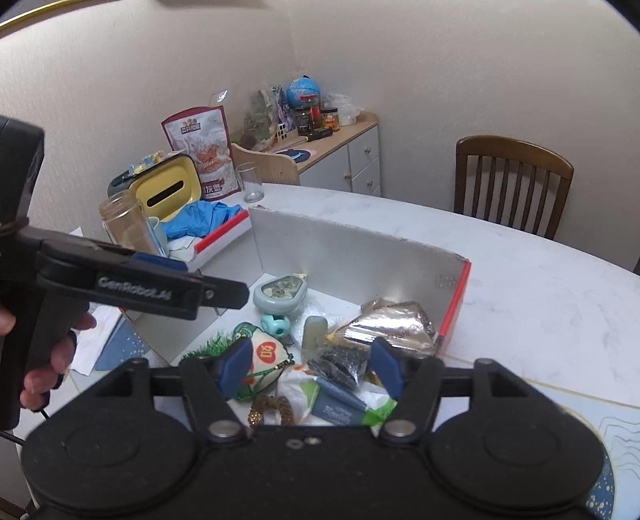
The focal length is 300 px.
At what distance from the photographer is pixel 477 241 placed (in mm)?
432

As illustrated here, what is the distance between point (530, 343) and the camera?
275 millimetres

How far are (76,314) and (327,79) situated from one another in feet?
4.03

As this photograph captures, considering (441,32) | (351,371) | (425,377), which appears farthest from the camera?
(441,32)

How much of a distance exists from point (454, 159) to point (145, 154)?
1054 millimetres

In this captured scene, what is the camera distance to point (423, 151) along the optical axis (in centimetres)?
104.6

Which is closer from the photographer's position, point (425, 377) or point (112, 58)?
point (425, 377)

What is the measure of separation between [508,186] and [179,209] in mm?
1079

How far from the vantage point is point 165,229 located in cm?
55.4

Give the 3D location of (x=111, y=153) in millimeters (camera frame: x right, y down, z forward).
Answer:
(-505, -300, 571)

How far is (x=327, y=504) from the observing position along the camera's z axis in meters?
0.04

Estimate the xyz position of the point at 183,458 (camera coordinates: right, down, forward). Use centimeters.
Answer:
(-2.4, 3.4, 4.4)

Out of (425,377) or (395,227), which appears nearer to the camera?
(425,377)

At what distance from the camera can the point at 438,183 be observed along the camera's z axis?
1.10 m

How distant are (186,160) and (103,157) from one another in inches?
9.33

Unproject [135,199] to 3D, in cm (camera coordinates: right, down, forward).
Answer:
(-23.8, -9.9, 33.6)

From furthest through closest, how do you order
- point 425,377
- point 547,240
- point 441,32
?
point 441,32
point 547,240
point 425,377

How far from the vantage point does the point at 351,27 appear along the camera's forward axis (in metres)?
0.83

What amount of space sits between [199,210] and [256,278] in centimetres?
22.1

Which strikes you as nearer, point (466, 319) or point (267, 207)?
point (466, 319)

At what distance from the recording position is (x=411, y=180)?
1.15 m

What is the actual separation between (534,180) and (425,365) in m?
1.11

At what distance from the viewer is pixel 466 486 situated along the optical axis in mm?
36
